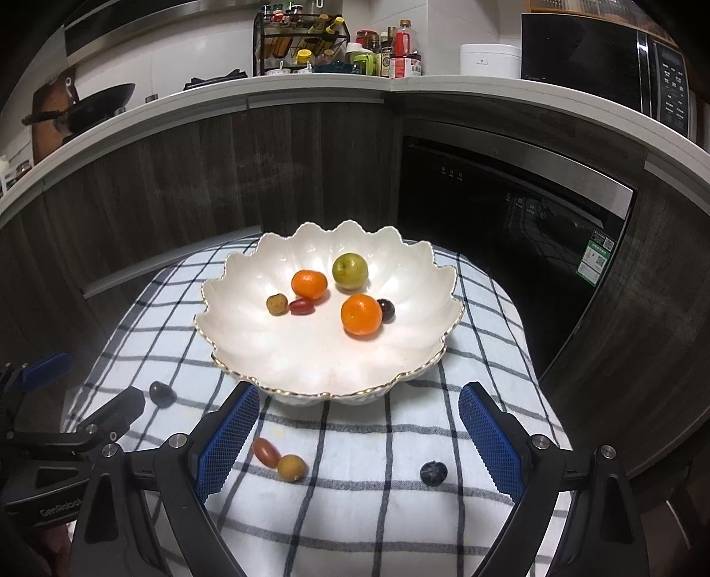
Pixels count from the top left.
<question>If the true camera distance of the green round fruit near (x=349, y=267) were mistakenly recorded as the distance of the blueberry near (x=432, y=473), would the recorded value for the blueberry be too high or too low?</question>
<answer>too high</answer>
<question>Suppose a haze effect is added that grows stronger toward the bottom of the picture; which of the blueberry or the green round fruit near (x=349, y=267) looks hazier?</question>
<answer>the blueberry</answer>
